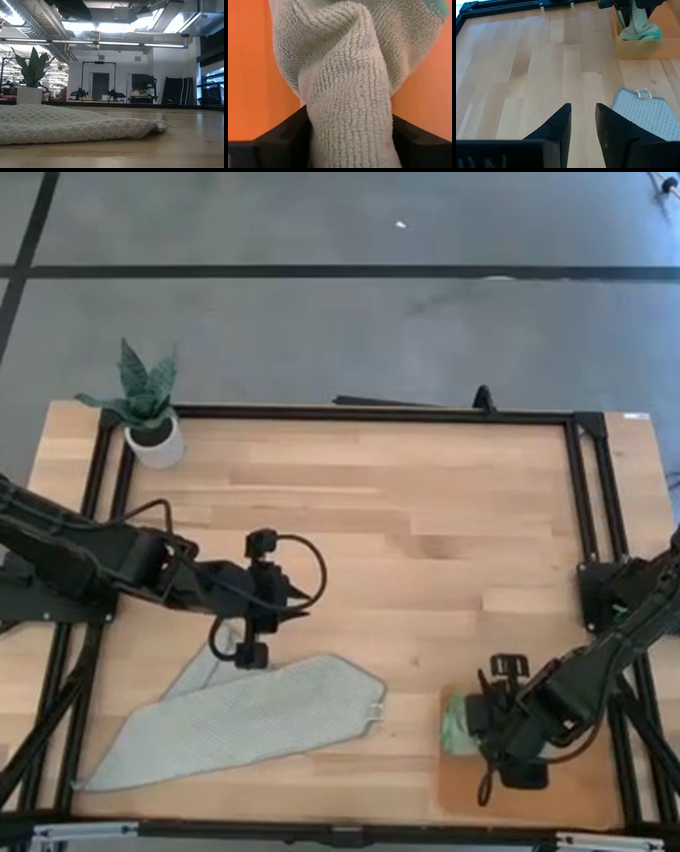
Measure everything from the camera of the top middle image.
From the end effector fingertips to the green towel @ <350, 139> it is 49 millimeters.
